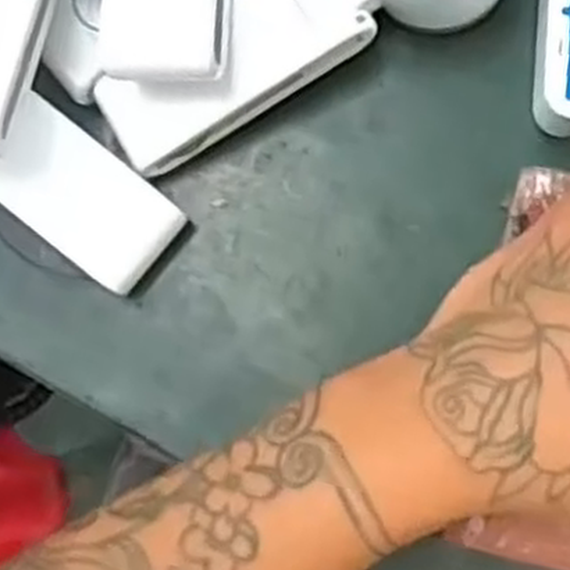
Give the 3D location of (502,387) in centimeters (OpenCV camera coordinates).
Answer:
(6.2, 2.9, 29.2)

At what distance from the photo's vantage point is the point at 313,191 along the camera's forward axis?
0.40 m

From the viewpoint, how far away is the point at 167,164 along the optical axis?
1.283ft

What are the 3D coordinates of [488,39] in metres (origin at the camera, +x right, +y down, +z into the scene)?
(0.079, -0.096, 0.391)

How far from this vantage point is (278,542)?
0.30 meters

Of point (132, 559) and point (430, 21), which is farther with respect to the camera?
point (430, 21)

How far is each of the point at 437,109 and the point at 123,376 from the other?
156 mm

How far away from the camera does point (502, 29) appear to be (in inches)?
15.32

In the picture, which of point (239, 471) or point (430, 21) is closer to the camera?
point (239, 471)

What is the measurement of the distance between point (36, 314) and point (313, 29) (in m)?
0.15

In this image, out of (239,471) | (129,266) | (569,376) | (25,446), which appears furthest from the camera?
(25,446)

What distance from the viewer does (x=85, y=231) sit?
1.251 ft

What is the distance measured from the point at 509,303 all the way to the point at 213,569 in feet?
0.38

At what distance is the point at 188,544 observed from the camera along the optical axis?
0.31 meters

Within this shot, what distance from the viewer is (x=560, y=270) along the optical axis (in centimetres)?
29.9

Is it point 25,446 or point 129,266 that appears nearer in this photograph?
point 129,266

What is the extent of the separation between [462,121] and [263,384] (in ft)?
0.41

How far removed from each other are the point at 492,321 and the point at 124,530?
12.9cm

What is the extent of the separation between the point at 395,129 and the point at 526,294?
11.4 cm

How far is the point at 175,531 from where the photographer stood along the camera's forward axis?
12.36 inches

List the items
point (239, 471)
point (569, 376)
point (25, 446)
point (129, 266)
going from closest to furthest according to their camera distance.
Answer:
point (569, 376) < point (239, 471) < point (129, 266) < point (25, 446)

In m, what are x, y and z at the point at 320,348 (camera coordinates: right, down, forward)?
(0.014, 0.024, 0.388)

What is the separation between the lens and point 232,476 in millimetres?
315
